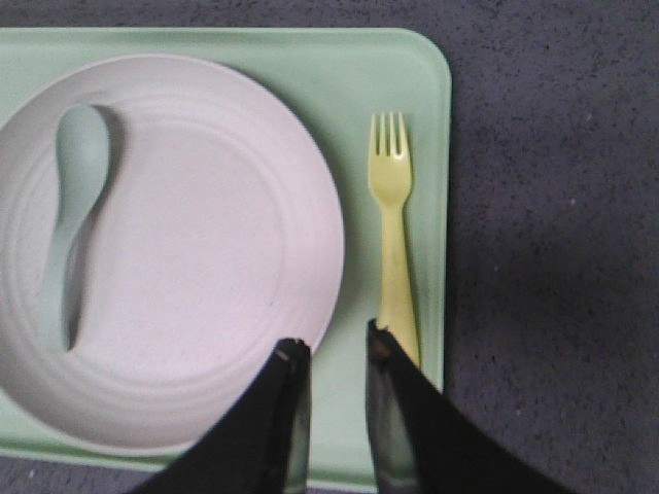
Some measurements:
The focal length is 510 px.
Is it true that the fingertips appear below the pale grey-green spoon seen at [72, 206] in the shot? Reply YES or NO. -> YES
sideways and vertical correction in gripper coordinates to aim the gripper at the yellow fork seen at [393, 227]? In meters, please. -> right: 0.034m; down: 0.027m
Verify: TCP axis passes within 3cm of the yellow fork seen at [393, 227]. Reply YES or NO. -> NO
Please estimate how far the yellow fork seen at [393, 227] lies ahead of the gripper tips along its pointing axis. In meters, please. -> 0.175m
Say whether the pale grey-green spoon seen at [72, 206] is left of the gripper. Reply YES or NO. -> YES
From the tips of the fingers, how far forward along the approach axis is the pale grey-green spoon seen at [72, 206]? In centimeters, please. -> 19.2cm
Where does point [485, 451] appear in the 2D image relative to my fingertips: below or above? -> below
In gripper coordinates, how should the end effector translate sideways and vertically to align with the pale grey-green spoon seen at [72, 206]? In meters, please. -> left: 0.156m; down: 0.020m
